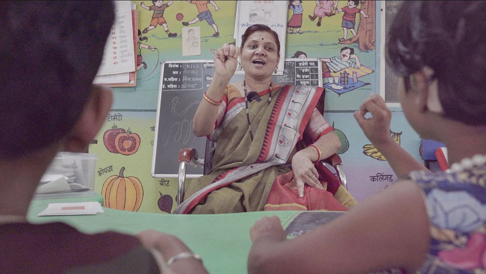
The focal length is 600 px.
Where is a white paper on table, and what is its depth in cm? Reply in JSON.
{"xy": [72, 209], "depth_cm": 176.5}
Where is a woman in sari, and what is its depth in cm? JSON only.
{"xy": [262, 138], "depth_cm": 231.7}
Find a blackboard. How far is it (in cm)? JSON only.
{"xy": [188, 99], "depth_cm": 348.2}
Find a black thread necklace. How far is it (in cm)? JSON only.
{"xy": [247, 107], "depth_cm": 239.8}
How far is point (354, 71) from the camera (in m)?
3.455
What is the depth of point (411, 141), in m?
3.386
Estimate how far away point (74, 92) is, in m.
1.154
